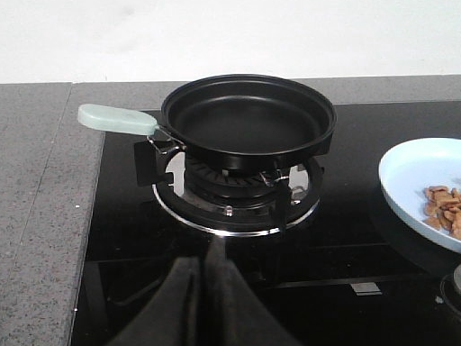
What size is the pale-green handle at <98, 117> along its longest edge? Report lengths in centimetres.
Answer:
6.4 centimetres
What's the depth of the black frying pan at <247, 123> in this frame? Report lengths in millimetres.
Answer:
463 millimetres
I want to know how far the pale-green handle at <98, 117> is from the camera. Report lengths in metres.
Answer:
0.341 metres
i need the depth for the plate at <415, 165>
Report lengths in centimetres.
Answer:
48.8 centimetres
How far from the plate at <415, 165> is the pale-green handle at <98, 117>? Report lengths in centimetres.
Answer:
34.6 centimetres
